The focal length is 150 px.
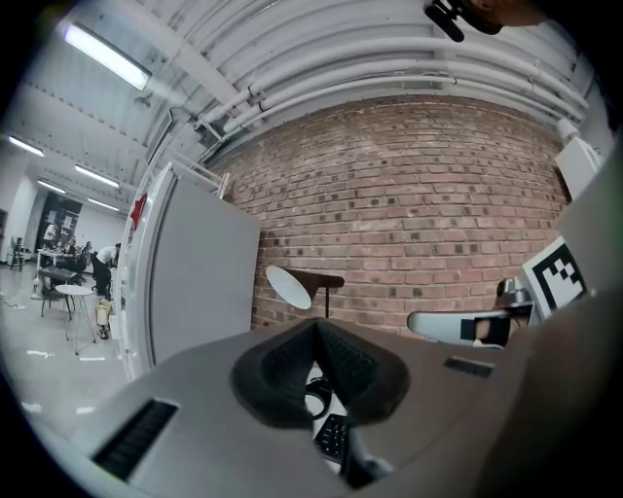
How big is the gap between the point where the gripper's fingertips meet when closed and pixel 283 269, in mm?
240

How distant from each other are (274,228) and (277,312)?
47.8 centimetres

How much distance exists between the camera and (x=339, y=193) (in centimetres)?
73.5

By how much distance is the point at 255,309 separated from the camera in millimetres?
783

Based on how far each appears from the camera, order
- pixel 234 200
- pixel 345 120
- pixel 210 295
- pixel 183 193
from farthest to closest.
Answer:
pixel 234 200 → pixel 345 120 → pixel 210 295 → pixel 183 193

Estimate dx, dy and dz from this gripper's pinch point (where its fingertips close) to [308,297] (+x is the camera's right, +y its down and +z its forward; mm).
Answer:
(-18, 66, 239)

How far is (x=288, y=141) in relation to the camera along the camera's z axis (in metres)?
1.001

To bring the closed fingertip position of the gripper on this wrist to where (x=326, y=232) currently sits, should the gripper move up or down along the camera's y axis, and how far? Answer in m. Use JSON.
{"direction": "up", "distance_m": 0.130}

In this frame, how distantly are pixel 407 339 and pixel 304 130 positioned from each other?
1329 millimetres

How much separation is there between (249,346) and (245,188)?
1238 mm

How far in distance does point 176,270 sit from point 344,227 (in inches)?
27.72

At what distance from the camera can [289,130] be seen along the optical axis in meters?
1.039

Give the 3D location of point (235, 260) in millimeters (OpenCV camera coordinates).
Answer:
(-358, 54, 636)

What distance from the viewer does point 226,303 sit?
0.574 meters

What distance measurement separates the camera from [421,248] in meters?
0.534

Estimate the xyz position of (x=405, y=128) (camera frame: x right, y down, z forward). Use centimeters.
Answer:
(56.2, -72.4, 65.1)

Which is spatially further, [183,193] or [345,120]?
[345,120]

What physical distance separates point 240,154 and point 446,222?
5.679ft

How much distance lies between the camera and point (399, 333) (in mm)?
497

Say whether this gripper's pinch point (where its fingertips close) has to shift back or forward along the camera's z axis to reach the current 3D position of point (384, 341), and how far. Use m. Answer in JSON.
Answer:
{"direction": "back", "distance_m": 0.043}

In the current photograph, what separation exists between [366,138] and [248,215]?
0.823 metres

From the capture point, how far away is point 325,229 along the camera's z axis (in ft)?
2.374

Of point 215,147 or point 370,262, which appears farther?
point 215,147

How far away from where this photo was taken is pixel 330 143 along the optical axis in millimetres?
834

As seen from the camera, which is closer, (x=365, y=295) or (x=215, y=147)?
(x=365, y=295)

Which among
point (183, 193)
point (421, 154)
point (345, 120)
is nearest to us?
point (183, 193)

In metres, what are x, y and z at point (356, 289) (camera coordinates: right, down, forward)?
(0.192, 0.177, 0.607)
